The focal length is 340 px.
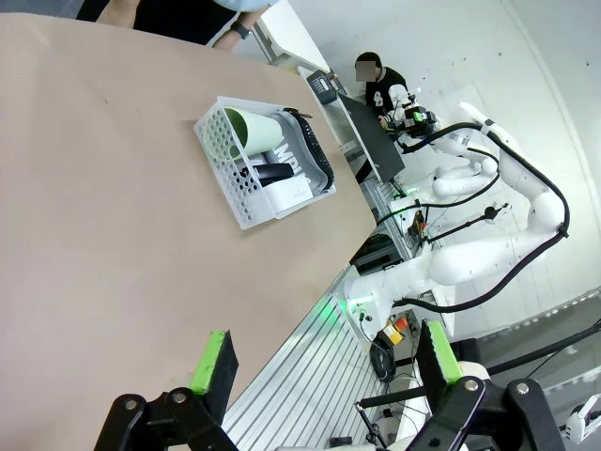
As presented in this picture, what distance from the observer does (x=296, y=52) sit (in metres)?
1.240

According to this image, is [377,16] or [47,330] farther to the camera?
[377,16]

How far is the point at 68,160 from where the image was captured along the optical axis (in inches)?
12.57

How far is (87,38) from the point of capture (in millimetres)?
385

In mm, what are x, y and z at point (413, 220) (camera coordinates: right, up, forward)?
(742, 68, 2151)

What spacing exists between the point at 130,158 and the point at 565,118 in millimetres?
3163

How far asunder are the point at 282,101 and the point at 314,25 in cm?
244.7

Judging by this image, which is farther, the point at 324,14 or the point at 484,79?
the point at 324,14

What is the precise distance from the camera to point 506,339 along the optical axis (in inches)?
110.09

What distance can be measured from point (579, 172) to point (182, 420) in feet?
10.973

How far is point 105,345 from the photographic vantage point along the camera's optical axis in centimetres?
28.7

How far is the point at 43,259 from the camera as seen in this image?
0.262 meters

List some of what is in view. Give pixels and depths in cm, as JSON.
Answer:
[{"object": "black stapler", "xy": [269, 173], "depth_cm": 57.1}]

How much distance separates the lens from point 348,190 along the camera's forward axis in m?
1.049

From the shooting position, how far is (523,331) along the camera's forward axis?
272.8cm

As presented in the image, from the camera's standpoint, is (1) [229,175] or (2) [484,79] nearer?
(1) [229,175]

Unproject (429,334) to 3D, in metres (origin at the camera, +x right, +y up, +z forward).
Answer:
(0.053, -0.043, 0.130)

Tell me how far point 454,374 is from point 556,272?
3.456 m
